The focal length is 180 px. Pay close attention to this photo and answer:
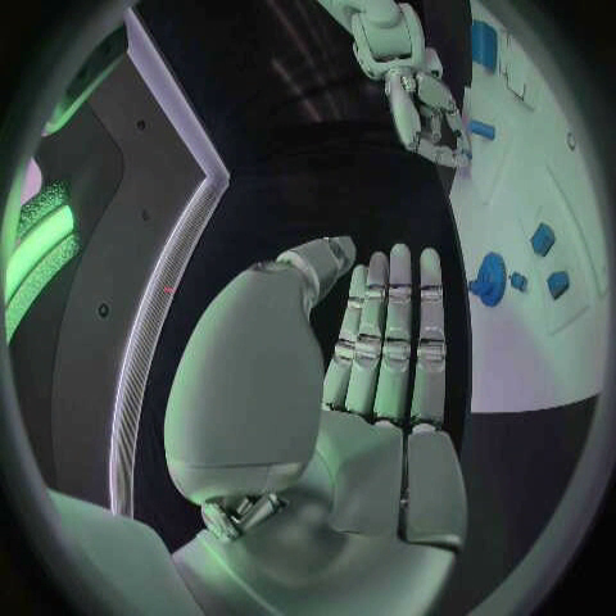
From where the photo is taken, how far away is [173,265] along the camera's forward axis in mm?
1278

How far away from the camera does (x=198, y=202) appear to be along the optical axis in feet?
4.511

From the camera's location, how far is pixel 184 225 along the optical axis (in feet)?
4.293

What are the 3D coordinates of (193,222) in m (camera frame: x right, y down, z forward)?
(-1.112, -0.655, 1.370)

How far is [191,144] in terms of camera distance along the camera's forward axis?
3.958 ft

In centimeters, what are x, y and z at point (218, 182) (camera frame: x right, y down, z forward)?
(-94.3, -105.0, 149.2)

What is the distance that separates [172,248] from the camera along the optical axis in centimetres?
125.6

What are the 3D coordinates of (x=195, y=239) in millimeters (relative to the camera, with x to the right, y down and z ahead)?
(-1086, -526, 1406)

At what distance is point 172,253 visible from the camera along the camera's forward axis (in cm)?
126.1

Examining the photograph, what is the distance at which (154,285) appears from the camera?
115.7 cm

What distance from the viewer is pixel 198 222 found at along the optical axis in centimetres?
140.5

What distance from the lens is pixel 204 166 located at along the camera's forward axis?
1.359 meters
